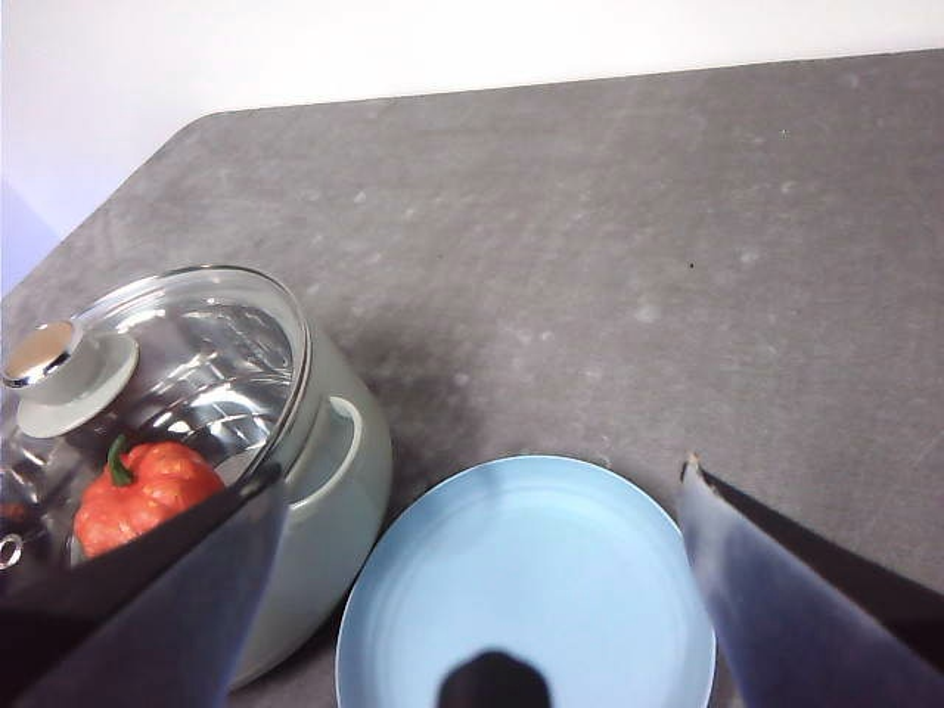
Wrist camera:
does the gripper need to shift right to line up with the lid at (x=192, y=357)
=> No.
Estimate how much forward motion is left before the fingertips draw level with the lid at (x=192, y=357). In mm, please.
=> 321 millimetres.
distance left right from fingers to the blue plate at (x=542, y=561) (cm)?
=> Right by 3.4 centimetres.
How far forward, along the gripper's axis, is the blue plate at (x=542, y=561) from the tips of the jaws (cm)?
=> 20.1 centimetres.
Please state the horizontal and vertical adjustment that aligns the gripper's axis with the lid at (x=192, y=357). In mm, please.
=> Left by 204 millimetres and down by 101 millimetres.
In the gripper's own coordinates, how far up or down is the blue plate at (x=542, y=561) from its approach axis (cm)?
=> Down by 18.1 centimetres.
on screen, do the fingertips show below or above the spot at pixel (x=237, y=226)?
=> Below.
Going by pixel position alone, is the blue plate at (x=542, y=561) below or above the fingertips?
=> Below.
